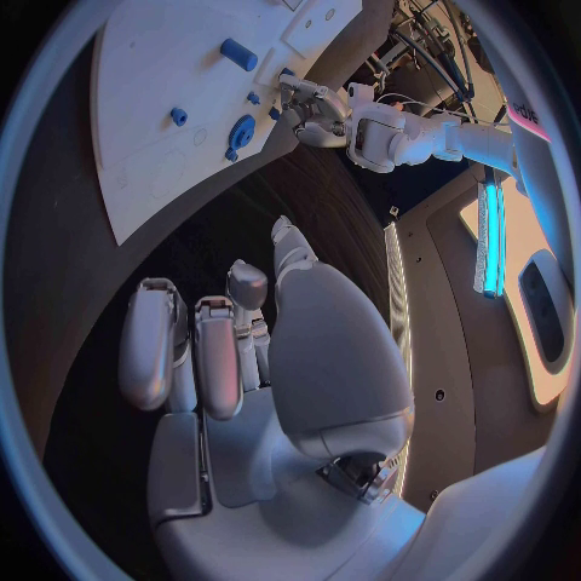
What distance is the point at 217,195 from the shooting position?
414 millimetres

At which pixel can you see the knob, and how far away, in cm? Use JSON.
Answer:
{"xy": [241, 132], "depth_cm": 22.7}

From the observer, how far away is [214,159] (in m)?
0.241

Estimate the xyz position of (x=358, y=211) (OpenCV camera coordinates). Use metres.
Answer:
(0.991, -0.873, 2.000)

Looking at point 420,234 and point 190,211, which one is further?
point 420,234

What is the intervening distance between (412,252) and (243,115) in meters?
2.414

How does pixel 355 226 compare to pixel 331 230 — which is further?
pixel 355 226

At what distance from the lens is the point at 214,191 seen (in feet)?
1.163

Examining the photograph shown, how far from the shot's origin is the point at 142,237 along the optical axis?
0.203 metres

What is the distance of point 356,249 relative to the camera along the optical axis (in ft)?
5.264

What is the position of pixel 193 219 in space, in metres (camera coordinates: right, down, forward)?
(-0.227, -0.140, 0.346)

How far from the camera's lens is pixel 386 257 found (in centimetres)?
219.1

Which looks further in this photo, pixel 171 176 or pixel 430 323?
pixel 430 323

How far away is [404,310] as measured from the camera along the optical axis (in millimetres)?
1480

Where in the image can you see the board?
[157,98]

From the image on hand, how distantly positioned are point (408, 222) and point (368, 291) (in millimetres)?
1665

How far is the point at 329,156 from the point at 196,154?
2.421 m

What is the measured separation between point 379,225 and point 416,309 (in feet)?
4.974

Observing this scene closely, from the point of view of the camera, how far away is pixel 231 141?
9.03 inches
